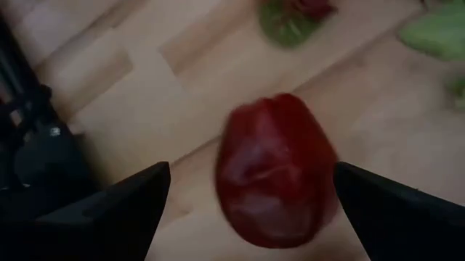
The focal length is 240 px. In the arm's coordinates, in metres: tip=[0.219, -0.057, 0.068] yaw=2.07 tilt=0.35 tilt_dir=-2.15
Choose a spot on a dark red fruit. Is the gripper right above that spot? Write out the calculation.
Dark red fruit: at (276, 174)
Where the gripper would land: (257, 170)
Gap right in the image ≈ 0.009 m
Gap up in the image ≈ 0.000 m
Image right, in the arm's axes = (cos(yaw), sin(yaw)) = (cos(2.07), sin(2.07)) = (-0.479, 0.878)
Image up, in the arm's axes = (-sin(yaw), cos(yaw)) = (-0.878, -0.479)
Move = gap right * image right + gap up * image up = 0.009 * (-0.479, 0.878) + 0.000 * (-0.878, -0.479) = (-0.004, 0.008) m
New position = tip + move = (0.219, -0.057) + (-0.004, 0.008) = (0.215, -0.049) m
Length of the move = sqrt((-0.004)^2 + 0.008^2) = 0.009 m
Lined up (within 0.02 m)? 0.009 < 0.02, so yes
